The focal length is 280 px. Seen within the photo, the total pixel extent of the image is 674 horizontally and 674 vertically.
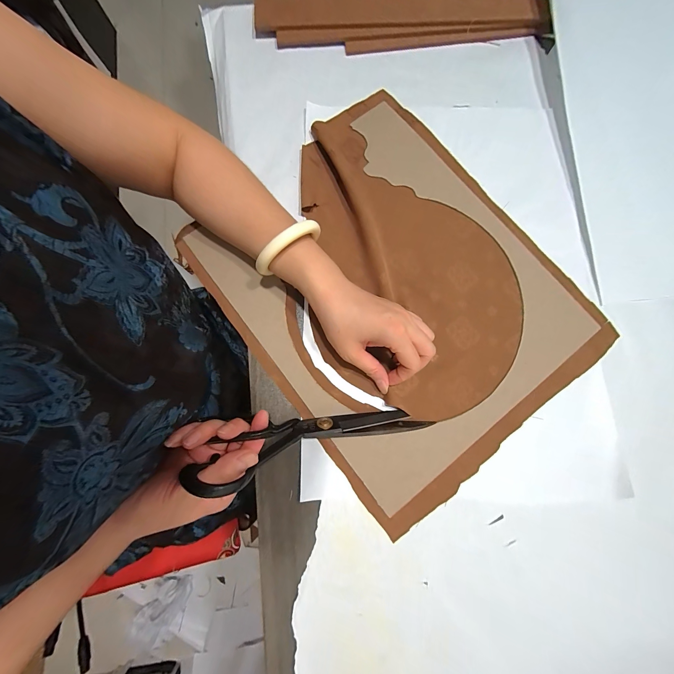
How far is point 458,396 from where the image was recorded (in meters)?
0.323

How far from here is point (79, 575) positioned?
218mm

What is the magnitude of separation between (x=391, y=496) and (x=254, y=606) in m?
0.999

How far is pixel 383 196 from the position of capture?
0.369m

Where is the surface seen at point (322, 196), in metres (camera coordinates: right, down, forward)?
(-0.018, -0.178, 0.360)

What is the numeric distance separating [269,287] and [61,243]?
18.7 cm

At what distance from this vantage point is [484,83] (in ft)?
1.302

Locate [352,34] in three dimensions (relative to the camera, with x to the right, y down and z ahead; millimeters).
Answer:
(21, -422, 398)

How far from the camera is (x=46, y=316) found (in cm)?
17.2

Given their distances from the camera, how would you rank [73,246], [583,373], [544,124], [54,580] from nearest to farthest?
[73,246] → [54,580] → [583,373] → [544,124]

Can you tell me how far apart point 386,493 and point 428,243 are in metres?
0.297

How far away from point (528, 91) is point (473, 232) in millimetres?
229

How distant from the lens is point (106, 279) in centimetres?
20.4

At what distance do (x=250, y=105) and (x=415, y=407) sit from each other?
465 millimetres

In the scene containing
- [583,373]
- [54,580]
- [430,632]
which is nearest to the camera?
[54,580]

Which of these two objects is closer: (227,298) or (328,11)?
(227,298)

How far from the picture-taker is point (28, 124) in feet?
0.607

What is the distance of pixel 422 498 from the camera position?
0.302 m

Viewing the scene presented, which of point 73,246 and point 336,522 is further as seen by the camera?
point 336,522

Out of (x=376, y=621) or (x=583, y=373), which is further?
(x=583, y=373)

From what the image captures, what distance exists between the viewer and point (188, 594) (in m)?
0.904

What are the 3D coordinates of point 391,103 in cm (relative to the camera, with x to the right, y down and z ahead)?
(7.5, -32.3, 39.4)

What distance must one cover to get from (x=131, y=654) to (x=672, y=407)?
5.068 ft
